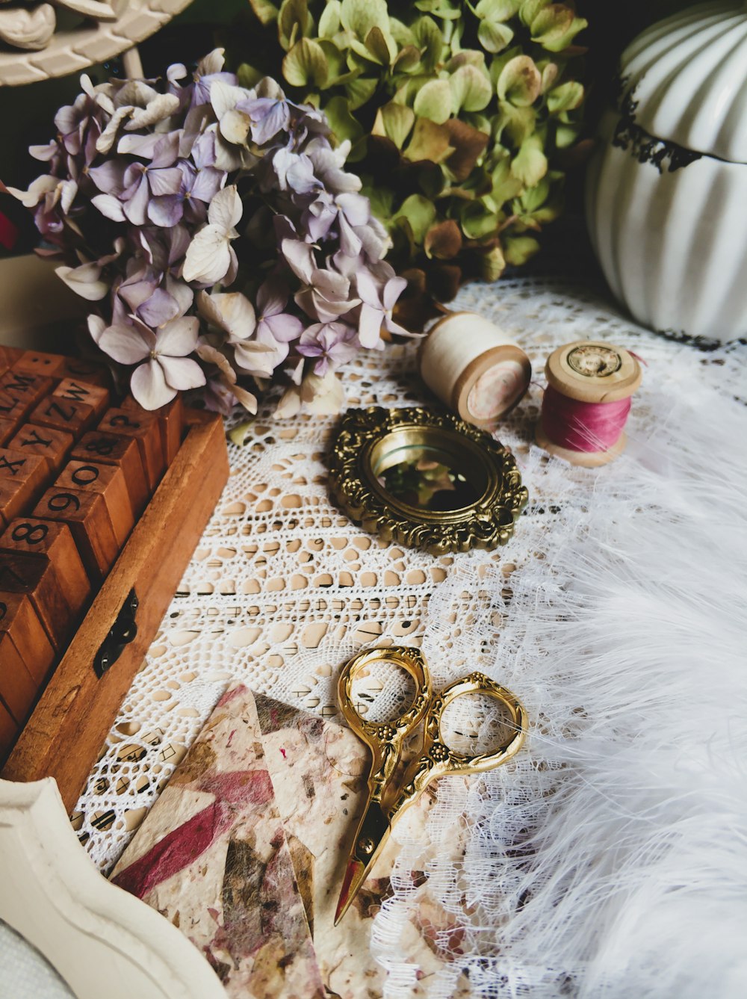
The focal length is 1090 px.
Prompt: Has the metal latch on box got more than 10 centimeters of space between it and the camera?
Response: yes

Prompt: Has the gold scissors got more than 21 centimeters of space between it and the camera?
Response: yes

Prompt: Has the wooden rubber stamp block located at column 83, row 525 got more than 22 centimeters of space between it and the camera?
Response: yes

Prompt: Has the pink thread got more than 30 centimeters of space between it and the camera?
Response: yes

